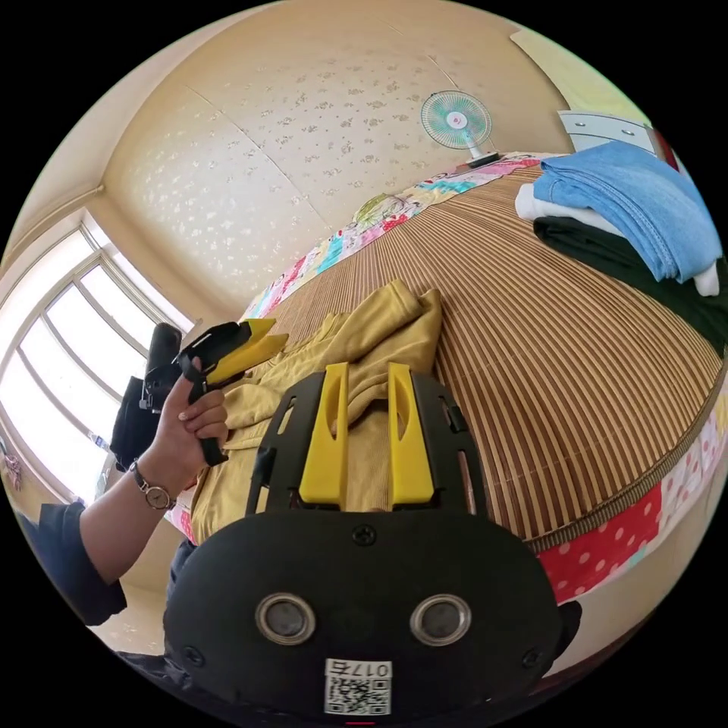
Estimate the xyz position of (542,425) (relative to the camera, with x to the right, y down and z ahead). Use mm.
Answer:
(129, 39, 120)

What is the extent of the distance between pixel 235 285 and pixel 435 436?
79.60 inches

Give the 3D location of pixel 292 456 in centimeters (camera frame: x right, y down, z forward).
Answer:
(-2.6, 3.0, 7.1)

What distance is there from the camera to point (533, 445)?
4.57 inches

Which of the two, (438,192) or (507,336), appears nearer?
(507,336)

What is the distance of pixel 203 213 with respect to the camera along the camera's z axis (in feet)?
3.524

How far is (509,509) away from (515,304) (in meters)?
0.203

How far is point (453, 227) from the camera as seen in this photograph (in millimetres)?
398

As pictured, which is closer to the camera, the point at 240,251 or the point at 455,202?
the point at 455,202

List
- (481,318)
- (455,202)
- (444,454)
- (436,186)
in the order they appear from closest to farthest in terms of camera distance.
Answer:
(444,454) → (481,318) → (455,202) → (436,186)

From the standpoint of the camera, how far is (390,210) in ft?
2.802

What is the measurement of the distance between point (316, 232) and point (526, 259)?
1482 millimetres

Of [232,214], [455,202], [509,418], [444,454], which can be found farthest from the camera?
[232,214]

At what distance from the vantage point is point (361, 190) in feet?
3.601

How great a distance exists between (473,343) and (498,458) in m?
0.118

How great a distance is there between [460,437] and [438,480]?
0.021 m

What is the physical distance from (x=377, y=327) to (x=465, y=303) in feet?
0.380

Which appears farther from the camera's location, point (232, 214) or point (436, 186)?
point (232, 214)

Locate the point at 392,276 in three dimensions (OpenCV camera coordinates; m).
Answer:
(0.057, -0.198, 0.415)

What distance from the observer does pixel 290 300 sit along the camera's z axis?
0.801 meters

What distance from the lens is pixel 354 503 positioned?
0.164m

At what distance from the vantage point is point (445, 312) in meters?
0.253

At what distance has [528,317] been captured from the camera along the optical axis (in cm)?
17.7
